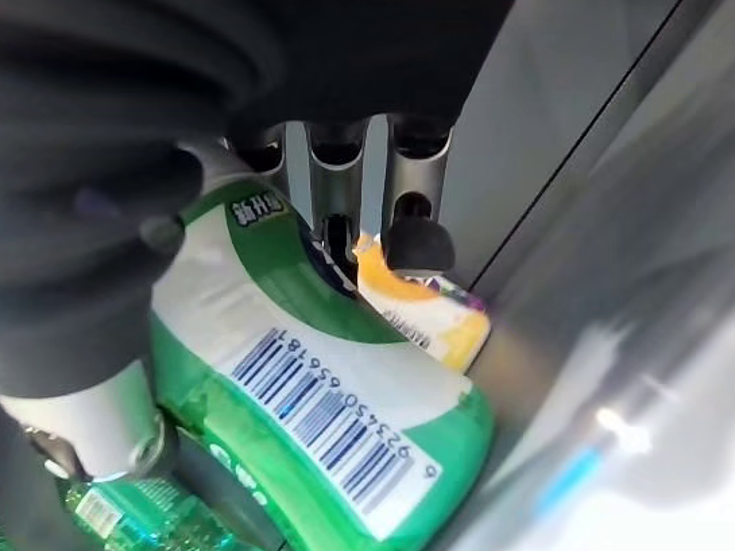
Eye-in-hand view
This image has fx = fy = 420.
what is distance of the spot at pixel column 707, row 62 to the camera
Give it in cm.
~19.1cm.

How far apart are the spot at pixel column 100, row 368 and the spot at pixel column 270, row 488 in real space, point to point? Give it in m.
~0.037m.

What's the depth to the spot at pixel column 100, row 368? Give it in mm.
~66mm.

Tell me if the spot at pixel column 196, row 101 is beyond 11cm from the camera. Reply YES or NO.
NO.

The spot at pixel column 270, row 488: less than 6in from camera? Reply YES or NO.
YES.

